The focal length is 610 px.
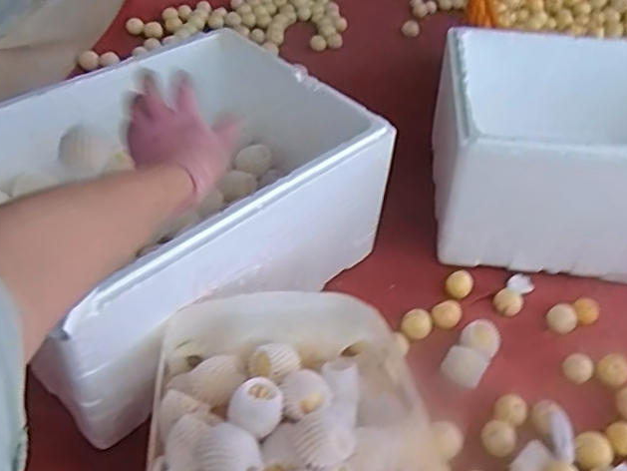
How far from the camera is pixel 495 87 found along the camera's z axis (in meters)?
1.332

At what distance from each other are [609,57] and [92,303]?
1.170 meters

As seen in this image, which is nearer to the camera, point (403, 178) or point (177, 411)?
point (177, 411)

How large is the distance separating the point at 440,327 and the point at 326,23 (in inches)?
47.34

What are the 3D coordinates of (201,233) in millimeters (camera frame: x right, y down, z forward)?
(-143, -4, 809)

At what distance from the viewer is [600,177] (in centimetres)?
102.8

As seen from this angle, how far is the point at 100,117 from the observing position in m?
1.047

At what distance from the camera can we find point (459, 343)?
3.393 ft

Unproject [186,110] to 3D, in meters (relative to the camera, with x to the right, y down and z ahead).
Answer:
(-0.125, -0.125, 0.616)

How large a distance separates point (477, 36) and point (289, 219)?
700 millimetres

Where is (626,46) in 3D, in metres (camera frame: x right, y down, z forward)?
(0.684, -0.412, 1.281)

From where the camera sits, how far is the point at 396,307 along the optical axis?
3.684 ft

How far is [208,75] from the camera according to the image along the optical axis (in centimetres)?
116.8

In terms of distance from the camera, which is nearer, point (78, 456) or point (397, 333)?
point (78, 456)

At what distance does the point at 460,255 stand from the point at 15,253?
96.6 centimetres

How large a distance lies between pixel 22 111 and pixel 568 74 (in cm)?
108.1

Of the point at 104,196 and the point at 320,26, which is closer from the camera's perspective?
the point at 104,196

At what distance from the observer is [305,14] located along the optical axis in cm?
201.7

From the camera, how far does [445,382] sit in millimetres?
1014

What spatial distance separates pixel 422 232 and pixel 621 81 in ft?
1.815

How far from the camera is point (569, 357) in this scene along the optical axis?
3.453 feet

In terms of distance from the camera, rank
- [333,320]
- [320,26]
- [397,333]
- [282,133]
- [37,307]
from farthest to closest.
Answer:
1. [320,26]
2. [282,133]
3. [397,333]
4. [333,320]
5. [37,307]

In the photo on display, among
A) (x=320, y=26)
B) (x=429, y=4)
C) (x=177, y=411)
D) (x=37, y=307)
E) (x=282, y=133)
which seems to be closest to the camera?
(x=37, y=307)
